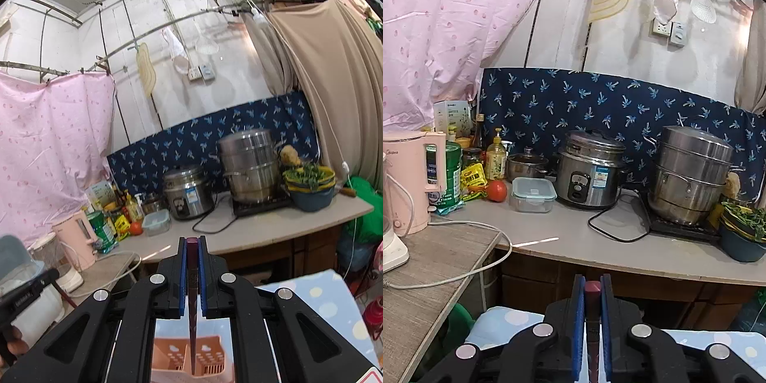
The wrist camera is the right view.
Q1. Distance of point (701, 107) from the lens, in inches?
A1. 39.6 inches

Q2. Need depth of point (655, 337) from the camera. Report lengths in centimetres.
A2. 6.2 centimetres

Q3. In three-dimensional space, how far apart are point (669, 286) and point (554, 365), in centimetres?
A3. 80.5 centimetres

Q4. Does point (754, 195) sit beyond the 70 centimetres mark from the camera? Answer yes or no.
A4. yes

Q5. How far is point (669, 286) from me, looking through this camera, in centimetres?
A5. 74.9 centimetres

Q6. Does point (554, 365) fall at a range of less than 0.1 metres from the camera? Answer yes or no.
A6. yes

